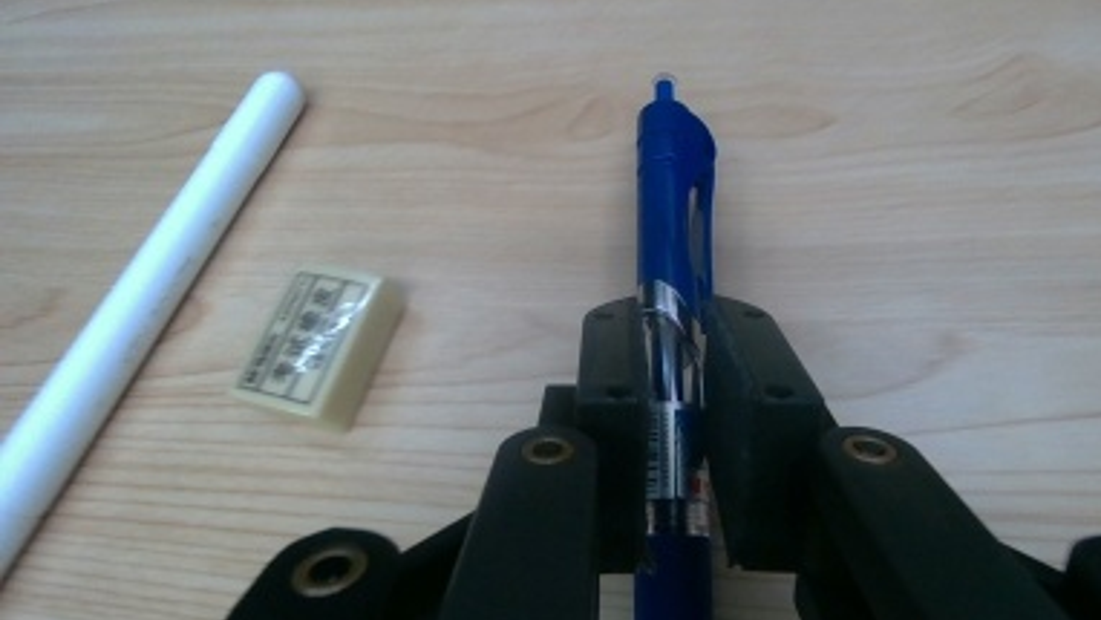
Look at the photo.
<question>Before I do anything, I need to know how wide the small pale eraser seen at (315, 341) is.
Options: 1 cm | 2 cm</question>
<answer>2 cm</answer>
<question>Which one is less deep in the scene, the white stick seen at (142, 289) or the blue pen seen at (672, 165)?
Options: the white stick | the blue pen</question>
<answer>the blue pen</answer>
